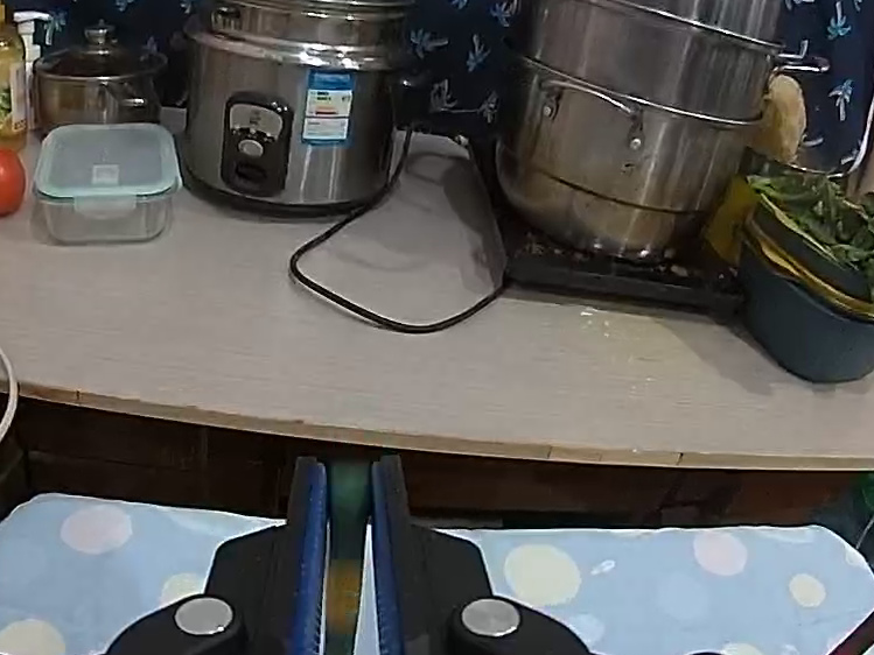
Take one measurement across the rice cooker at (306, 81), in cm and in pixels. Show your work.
Physical span ≈ 24.0 cm
Endpoints: (191, 78), (413, 85)
Apparent span = √((413 - 191)² + (85 - 78)²) = 222 px
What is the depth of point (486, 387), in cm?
57.5
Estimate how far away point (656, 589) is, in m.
0.44
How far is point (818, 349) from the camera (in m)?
0.61
